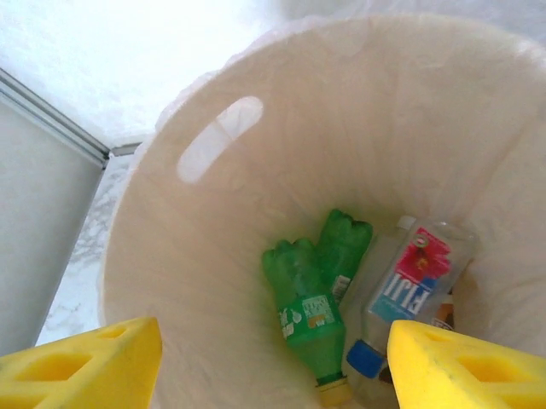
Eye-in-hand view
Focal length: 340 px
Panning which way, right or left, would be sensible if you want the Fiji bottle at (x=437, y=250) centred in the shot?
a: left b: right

b

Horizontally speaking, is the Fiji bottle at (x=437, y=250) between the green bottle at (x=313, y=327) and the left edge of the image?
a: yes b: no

b

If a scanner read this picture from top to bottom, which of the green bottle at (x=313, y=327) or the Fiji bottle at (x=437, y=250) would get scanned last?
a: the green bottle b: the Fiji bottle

a

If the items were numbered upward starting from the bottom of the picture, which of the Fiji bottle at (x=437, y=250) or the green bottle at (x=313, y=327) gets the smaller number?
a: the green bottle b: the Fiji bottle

a

